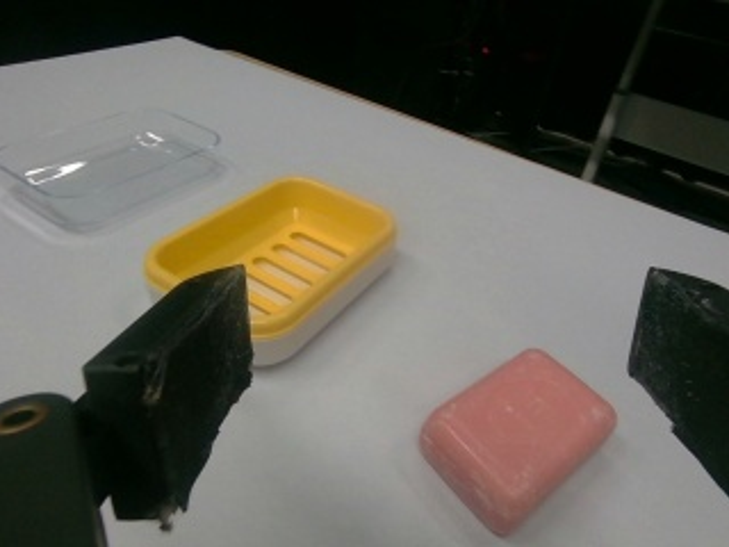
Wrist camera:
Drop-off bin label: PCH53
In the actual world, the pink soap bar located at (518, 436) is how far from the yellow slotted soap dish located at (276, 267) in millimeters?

around 169 millimetres

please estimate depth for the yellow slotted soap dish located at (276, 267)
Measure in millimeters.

around 301 millimetres

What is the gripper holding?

The gripper isn't holding anything.

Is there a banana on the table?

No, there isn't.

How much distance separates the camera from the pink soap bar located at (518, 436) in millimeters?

around 199 millimetres

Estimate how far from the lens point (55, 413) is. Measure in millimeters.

around 62 millimetres

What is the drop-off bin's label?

The drop-off bin's label is PCH53.

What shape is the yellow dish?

Rectangular with rounded corners.

